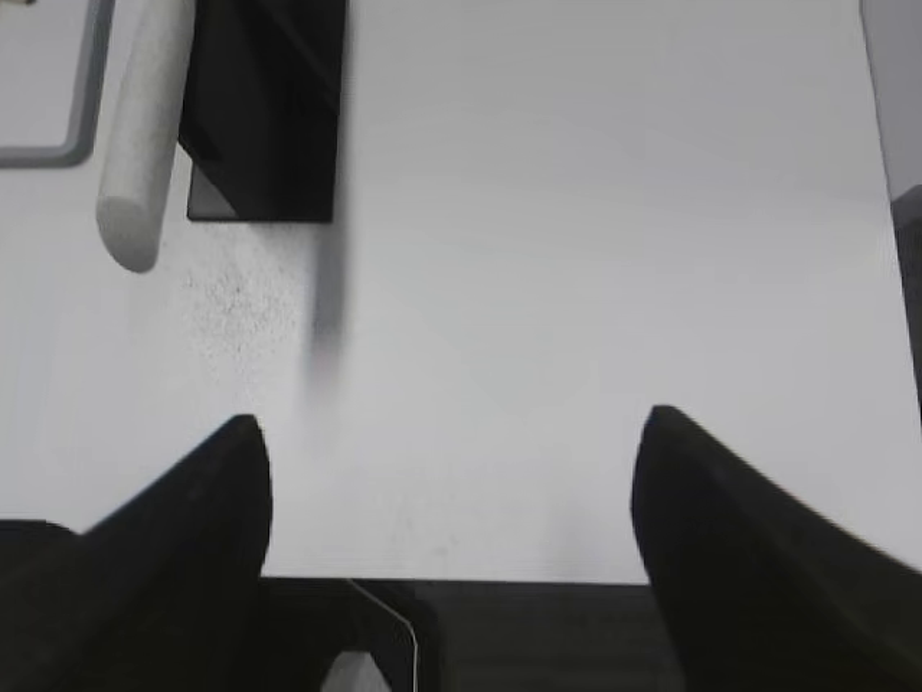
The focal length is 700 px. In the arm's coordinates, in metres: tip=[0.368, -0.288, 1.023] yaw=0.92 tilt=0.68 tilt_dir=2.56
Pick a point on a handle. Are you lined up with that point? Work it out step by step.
Handle: pixel (149, 111)
Spot straight below the gripper: (478, 491)
Error right in the picture ~ -0.108 m
Error up in the picture ~ 0.125 m
Picture right, in the arm's axes = (cos(yaw), sin(yaw)) = (cos(0.92), sin(0.92)) = (0.606, 0.796)
Picture up, in the arm's axes = (-sin(yaw), cos(yaw)) = (-0.796, 0.606)
Move = error right * picture right + error up * picture up = -0.108 * (0.606, 0.796) + 0.125 * (-0.796, 0.606) = (-0.165, -0.010) m
New position = tip + move = (0.368, -0.288) + (-0.165, -0.010) = (0.203, -0.298) m
Distance to move = sqrt((-0.165)**2 + (-0.010)**2) = 0.165 m
Lined up (within 0.02 m)? 0.165 >= 0.02, so no
